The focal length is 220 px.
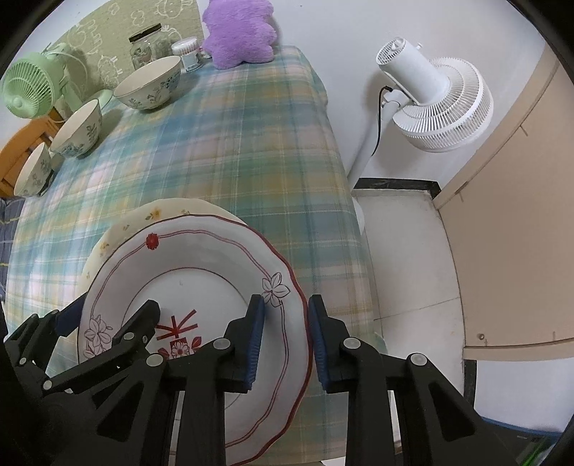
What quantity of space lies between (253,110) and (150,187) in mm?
168

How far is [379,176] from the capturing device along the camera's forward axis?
3.139ft

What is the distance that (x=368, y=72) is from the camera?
1.456ft

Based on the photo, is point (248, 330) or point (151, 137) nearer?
point (248, 330)

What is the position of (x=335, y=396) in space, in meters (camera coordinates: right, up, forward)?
(0.041, -0.125, 0.150)

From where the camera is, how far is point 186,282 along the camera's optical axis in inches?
5.85

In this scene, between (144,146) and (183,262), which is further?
(144,146)

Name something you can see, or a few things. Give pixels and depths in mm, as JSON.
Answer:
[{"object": "white floor fan", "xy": [434, 100], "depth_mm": 311}]

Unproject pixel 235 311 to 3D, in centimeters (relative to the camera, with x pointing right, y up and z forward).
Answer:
(-3.2, -4.3, 13.8)

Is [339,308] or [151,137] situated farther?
[151,137]

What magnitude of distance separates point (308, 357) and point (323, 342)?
0.025 m

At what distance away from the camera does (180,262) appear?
15.2 cm

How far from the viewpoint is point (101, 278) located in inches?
4.85

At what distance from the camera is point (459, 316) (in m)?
0.823

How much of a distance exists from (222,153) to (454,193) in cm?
111.5

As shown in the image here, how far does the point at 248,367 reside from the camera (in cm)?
7.0

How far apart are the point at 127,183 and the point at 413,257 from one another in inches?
43.00

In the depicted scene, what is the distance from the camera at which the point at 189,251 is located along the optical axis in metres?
0.149
